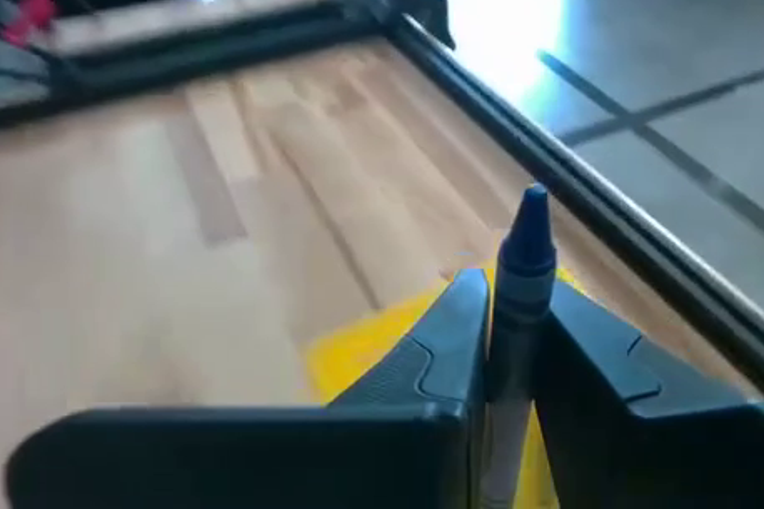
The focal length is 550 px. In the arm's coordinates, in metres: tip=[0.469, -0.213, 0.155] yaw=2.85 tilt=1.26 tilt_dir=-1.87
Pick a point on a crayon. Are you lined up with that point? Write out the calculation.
Crayon: at (529, 244)
Where the gripper would land if lowered vertically: below the image
Offset right in the image ≈ 0.000 m
Offset up in the image ≈ -0.014 m (as if seen from straight overhead; perspective puts the point's pixel above the landing spot)
Image right, in the arm's axes = (cos(yaw), sin(yaw)) = (cos(2.85), sin(2.85)) = (-0.958, 0.287)
Image up, in the arm's axes = (-sin(yaw), cos(yaw)) = (-0.287, -0.958)
Move = offset right * image right + offset up * image up = 0.000 * (-0.958, 0.287) + (-0.014) * (-0.287, -0.958) = (0.004, 0.013) m
Target = tip + move = (0.469, -0.213) + (0.004, 0.013) = (0.473, -0.200) m
Distance to move = sqrt(0.004^2 + 0.013^2) = 0.014 m
Lined up (within 0.02 m)? 0.014 < 0.02, so yes
